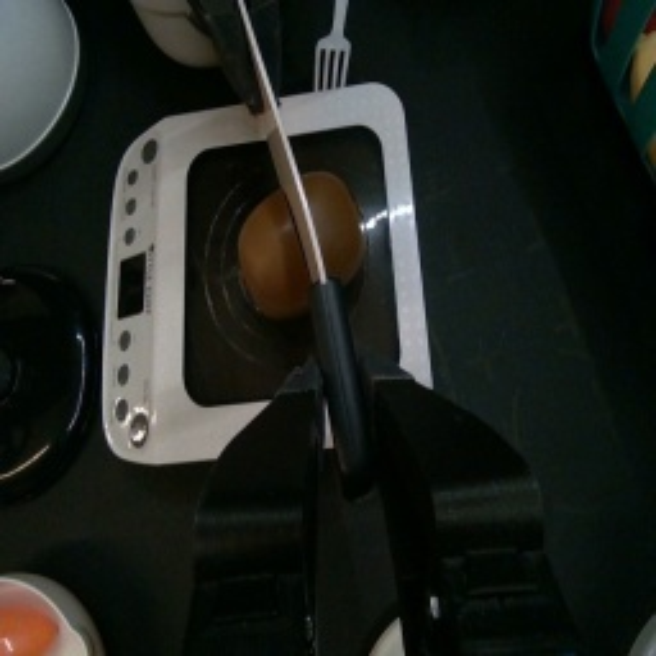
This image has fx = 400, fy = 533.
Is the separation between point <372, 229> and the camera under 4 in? No
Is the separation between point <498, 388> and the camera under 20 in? Yes
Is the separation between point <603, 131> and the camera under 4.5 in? No
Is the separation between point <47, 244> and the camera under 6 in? No
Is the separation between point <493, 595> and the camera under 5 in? Yes
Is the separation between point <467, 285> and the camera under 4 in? No
